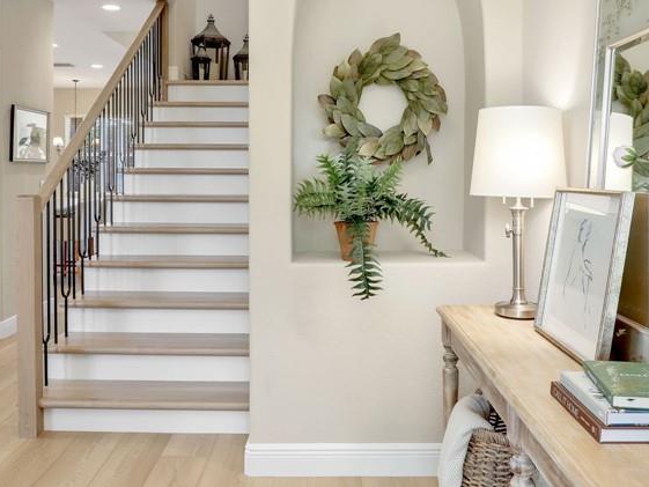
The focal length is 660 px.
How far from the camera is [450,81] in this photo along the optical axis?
3061 mm

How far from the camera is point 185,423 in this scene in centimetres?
328

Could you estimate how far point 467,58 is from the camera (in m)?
3.00

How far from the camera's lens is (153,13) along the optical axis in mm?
5451

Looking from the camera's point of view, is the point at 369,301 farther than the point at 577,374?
Yes

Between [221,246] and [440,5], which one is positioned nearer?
[440,5]

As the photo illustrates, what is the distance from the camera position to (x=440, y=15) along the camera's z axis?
3.03 m

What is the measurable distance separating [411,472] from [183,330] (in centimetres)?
147

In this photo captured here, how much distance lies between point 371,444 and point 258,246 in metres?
0.93

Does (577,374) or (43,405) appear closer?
(577,374)

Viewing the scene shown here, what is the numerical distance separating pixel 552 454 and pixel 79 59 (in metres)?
8.57

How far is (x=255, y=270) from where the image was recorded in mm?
2755

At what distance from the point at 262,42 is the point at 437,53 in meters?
0.89

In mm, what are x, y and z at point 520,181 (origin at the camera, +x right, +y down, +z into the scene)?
(624, -202, 2103)

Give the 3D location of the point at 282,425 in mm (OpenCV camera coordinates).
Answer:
(-169, 731, 2829)

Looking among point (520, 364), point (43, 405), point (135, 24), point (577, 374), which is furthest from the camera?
point (135, 24)

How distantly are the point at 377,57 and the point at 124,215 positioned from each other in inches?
89.8

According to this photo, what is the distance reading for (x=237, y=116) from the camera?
205 inches

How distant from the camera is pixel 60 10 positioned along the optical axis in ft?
19.5

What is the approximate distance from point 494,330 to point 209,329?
1.97m

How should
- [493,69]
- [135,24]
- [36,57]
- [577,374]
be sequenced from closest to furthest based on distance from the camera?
[577,374]
[493,69]
[36,57]
[135,24]

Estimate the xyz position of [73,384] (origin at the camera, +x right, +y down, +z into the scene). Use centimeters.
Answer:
(-124, 69, 342)

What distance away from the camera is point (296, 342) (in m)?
2.79
